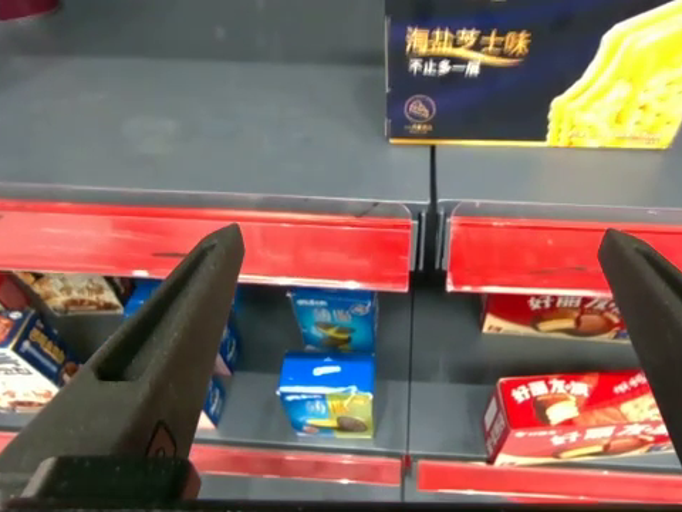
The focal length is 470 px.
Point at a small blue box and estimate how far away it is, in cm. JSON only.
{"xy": [334, 312], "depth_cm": 55.2}
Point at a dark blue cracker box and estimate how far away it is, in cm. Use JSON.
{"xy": [326, 390], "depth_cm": 47.0}
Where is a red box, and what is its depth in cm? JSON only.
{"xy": [569, 417], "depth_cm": 47.3}
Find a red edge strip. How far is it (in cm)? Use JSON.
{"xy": [230, 461], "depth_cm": 55.9}
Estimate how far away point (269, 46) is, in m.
0.348
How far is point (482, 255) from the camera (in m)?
0.249
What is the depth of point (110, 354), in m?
0.079
